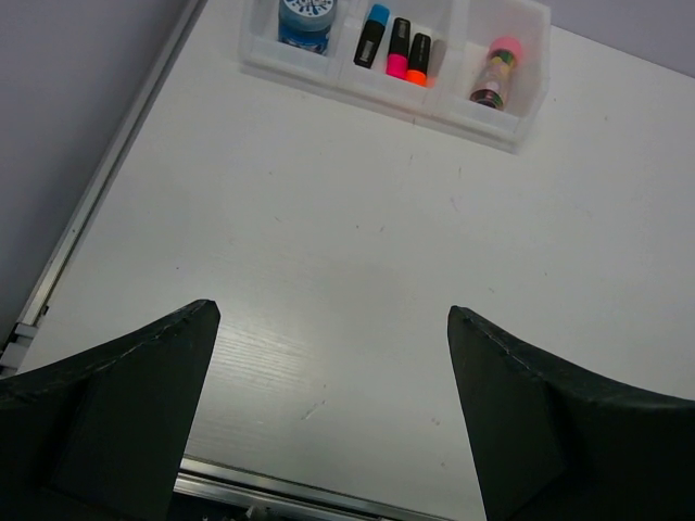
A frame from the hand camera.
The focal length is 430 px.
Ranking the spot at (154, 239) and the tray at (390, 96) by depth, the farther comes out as the tray at (390, 96).
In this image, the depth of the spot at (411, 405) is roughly 42.9 centimetres.
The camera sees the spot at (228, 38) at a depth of 52.8 centimetres.
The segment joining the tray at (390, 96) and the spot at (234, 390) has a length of 37.5 centimetres.
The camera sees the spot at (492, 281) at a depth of 48.9 centimetres.
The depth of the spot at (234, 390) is 40.3 centimetres.
